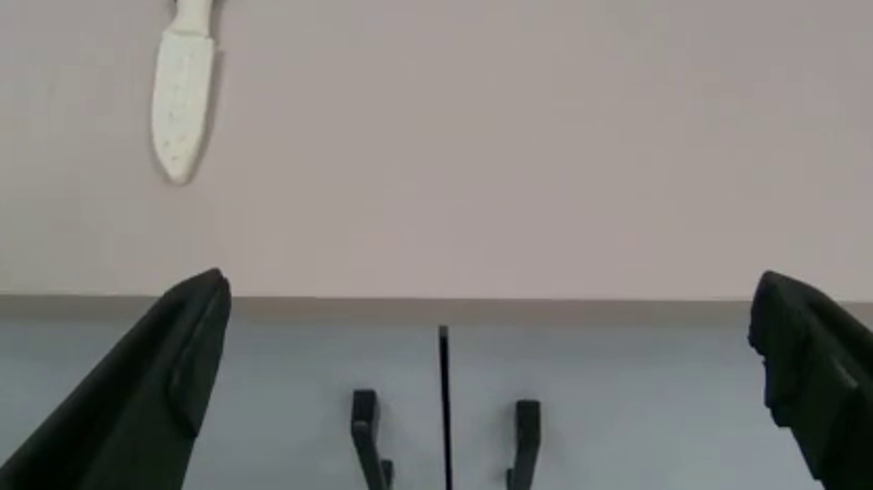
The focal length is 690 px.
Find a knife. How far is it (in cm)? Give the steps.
Location: (184, 76)
Edges: (157, 59), (216, 65)
Apparent size = √((216 - 157)² + (65 - 59)²) = 59 px
Physical size ≈ 3.1 cm
Distance = focal length · physical size / apparent size = 690 · 3.1 / 59 = 36.3 cm
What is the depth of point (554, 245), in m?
0.278
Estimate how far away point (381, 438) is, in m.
0.398
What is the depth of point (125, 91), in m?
0.341
